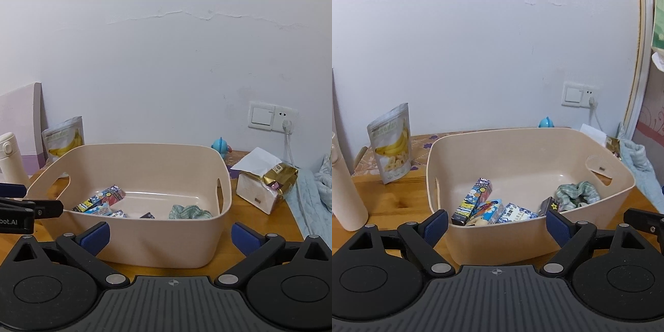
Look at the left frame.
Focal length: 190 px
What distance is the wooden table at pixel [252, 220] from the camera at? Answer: Its depth is about 337 millimeters.
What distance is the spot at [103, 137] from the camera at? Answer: Its depth is about 688 millimeters.
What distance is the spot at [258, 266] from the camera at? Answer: Its depth is about 60 millimeters.
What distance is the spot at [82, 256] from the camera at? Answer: Its depth is about 68 millimeters.
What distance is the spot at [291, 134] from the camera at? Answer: Its depth is about 568 millimeters.
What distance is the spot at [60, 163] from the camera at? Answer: Its depth is about 329 millimeters.
